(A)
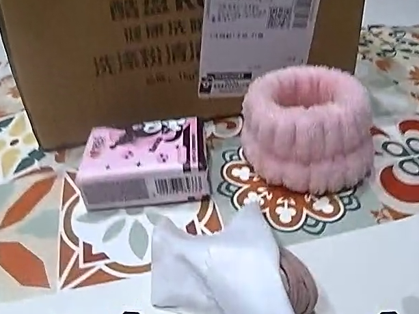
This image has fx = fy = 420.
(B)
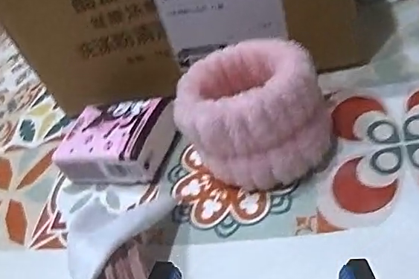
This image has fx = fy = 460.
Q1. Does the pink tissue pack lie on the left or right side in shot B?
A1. left

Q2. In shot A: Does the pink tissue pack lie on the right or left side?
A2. left

